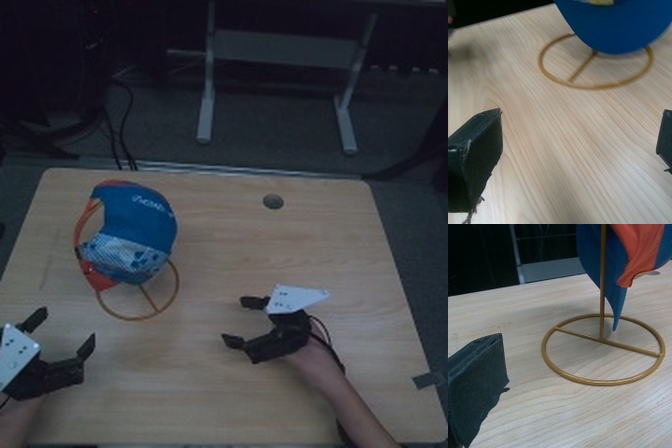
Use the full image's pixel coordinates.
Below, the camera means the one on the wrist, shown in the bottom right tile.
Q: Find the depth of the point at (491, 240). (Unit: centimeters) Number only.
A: 154.1
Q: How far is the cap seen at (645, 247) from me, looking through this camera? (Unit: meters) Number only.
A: 0.174
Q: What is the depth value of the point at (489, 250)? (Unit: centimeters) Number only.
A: 156.3
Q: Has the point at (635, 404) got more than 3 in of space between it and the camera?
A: yes
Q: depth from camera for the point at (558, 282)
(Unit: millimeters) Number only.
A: 510
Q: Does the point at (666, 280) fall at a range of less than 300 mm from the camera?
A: no
